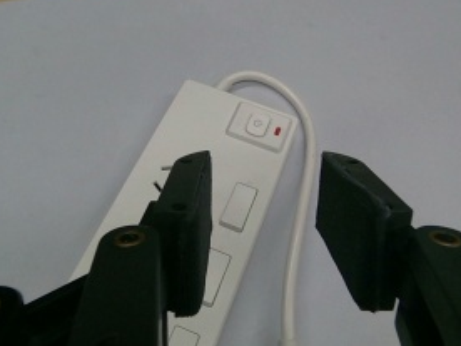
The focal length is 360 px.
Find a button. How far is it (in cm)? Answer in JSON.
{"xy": [239, 204], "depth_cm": 21.4}
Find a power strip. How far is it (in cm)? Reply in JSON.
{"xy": [214, 122], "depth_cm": 23.9}
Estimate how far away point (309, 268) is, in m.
0.225
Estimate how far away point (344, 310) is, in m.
0.216
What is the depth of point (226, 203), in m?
0.215
